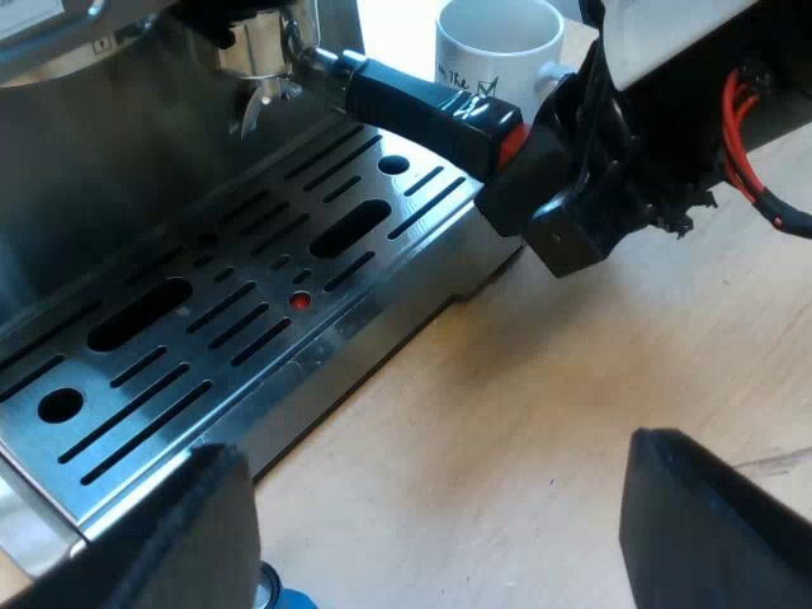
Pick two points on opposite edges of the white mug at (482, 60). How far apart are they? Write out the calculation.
Actual span: about 7.6 cm
Edge pixels: (437, 60), (558, 60)
Span in the image = 558 - 437 = 121 px
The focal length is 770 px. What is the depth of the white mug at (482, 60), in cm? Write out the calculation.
Distance = focal length * actual span / span in the image = 770 * 7.6 / 121 = 48.4 cm
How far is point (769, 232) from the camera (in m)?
0.499
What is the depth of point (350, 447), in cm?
39.0
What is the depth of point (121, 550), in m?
0.085
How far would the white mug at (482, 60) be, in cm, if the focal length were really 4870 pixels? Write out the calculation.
Distance = focal length * actual span / span in the image = 4870 * 7.6 / 121 = 305.9 cm
